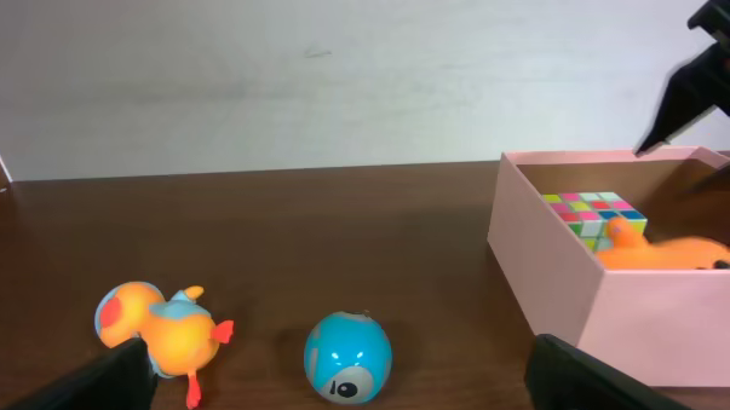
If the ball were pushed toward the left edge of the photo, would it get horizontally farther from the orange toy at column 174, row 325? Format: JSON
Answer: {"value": "no"}
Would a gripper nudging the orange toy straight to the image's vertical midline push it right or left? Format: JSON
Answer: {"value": "right"}
